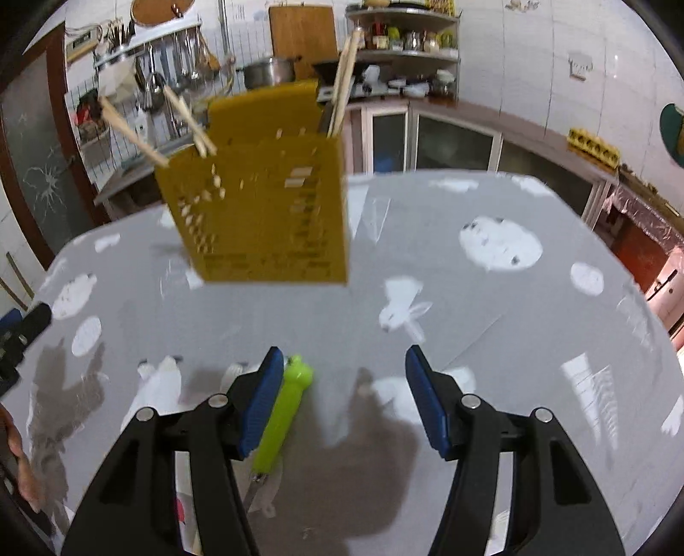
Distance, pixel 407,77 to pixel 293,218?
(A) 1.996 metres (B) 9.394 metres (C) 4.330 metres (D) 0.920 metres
(A)
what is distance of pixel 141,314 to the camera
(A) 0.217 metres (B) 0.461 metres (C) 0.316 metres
(A)
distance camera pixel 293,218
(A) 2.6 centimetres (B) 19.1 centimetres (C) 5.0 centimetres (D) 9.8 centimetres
(B)
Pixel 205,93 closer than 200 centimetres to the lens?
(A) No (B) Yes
(B)
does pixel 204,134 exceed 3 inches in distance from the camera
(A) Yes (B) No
(A)
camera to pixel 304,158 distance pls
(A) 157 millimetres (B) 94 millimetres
(A)
